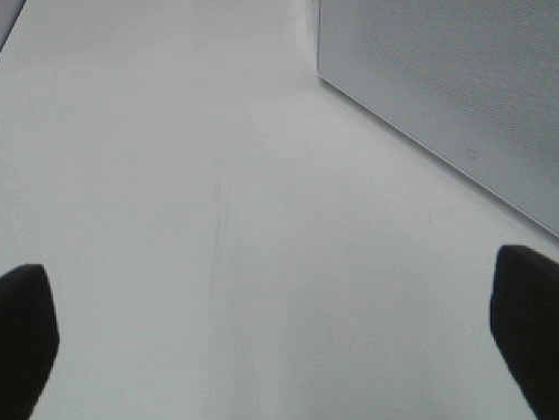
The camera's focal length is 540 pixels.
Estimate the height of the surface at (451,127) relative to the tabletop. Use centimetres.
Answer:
4.2
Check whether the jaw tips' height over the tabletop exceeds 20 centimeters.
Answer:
yes
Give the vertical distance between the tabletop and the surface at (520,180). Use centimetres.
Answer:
2.9
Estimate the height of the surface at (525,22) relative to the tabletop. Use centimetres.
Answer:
15.6
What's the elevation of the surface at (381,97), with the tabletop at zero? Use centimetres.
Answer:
3.0
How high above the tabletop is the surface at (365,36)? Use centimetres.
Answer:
8.2
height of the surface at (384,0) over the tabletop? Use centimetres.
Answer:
12.3
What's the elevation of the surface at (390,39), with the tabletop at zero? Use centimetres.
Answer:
9.3
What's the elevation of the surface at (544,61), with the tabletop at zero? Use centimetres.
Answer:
13.8
